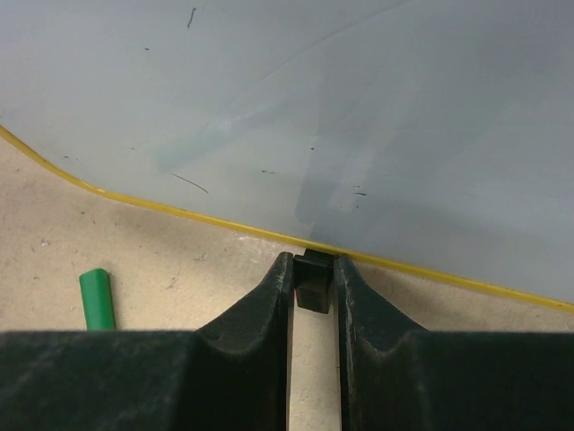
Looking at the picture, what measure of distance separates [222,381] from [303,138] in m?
0.059

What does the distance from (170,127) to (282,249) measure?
8.2 cm

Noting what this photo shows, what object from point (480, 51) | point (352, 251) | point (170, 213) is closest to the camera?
point (480, 51)

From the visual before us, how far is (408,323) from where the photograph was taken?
0.086 metres

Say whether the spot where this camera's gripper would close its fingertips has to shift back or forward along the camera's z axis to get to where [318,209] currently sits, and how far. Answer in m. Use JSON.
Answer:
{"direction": "back", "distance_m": 0.025}

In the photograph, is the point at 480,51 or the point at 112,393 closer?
the point at 112,393

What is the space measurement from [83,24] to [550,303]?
163 mm

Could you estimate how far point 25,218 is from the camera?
0.218 meters

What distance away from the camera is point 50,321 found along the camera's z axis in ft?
0.663

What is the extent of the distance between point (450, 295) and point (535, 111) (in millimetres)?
104

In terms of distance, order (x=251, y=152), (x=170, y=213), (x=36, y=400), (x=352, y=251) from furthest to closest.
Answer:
(x=170, y=213), (x=352, y=251), (x=251, y=152), (x=36, y=400)

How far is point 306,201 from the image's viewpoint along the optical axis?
12.1cm

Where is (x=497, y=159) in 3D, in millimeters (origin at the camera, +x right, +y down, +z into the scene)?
(43, -11, 76)

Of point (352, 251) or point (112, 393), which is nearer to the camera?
point (112, 393)

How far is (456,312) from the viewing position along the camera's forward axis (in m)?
0.149

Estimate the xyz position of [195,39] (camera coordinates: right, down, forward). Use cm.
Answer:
(-1.7, -3.3, 7.5)

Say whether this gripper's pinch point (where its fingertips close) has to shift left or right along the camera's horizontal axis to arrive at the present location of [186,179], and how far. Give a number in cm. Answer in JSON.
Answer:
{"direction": "left", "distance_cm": 4.4}

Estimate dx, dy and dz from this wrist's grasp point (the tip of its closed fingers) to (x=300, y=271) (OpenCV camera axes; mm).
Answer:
(-5, -8, -6)

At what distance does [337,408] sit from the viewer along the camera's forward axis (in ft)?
0.509

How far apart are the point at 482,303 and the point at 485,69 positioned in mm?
114

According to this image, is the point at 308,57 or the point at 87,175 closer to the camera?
the point at 308,57

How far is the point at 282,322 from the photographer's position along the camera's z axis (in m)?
0.111

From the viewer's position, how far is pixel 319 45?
6.6 cm

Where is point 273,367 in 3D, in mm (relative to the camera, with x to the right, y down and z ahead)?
(-3, 37, 96)

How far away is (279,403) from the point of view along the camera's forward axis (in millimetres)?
109

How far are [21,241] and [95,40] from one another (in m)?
0.173

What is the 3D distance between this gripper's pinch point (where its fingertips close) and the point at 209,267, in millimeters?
58
